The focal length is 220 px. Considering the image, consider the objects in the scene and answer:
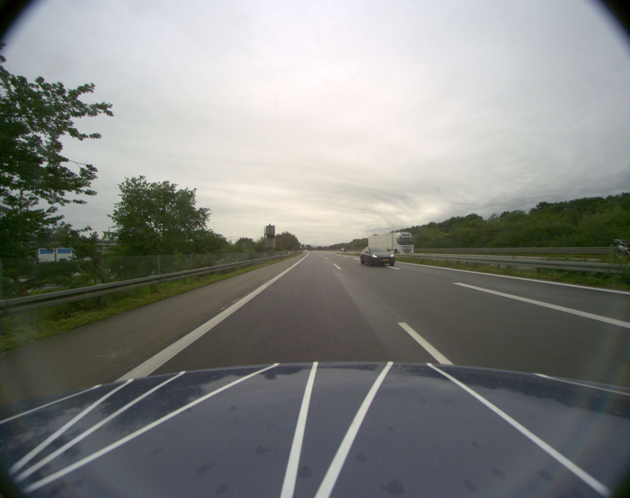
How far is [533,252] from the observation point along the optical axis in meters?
23.2

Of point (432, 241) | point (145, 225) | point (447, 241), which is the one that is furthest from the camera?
point (432, 241)

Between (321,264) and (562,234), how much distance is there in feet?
91.4

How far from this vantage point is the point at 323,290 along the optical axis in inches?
344

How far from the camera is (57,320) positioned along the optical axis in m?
5.33

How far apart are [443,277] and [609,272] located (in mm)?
5061

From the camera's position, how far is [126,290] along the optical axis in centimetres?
679

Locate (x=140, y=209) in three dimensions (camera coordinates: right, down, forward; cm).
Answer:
(-1686, -405, 2126)

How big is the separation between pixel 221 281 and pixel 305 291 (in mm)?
5814

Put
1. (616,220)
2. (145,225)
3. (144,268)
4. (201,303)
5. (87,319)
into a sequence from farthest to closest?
1. (616,220)
2. (145,225)
3. (144,268)
4. (201,303)
5. (87,319)

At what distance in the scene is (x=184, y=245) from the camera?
2356 cm

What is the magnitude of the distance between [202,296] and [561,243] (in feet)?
111

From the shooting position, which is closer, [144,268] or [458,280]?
[458,280]

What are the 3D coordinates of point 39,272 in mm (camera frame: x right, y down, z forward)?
(-15797, 1193, 12646)

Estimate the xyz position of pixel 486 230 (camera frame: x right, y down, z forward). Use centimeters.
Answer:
(2817, -344, 3650)

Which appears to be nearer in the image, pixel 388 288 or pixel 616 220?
pixel 388 288

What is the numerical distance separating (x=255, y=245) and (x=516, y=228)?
5246 centimetres

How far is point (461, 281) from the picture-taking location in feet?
32.1

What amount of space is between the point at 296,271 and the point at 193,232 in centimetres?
1893

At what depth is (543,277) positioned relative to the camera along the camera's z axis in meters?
9.12

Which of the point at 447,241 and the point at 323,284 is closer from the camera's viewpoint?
the point at 323,284

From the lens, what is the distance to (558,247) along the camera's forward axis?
23198 millimetres

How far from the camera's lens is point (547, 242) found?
82.5 feet
